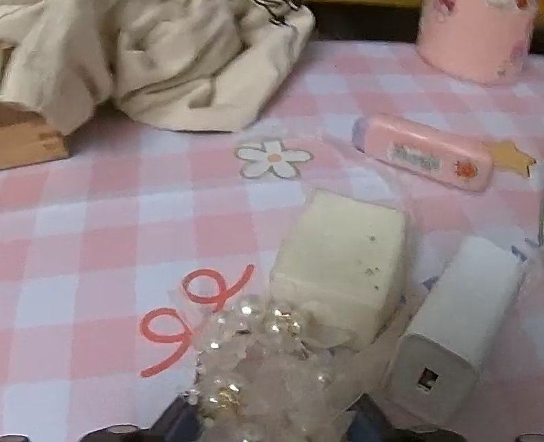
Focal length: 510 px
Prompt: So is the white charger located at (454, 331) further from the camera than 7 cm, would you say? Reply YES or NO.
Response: YES.

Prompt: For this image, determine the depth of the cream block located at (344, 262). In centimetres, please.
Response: 18.3 cm.

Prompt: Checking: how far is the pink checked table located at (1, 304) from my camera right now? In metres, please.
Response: 0.200 m.

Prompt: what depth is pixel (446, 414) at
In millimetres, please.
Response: 158 mm.

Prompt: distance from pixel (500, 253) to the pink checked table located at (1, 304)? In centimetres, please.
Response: 20.2 cm.

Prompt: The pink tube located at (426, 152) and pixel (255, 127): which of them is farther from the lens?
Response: Pixel (255, 127).

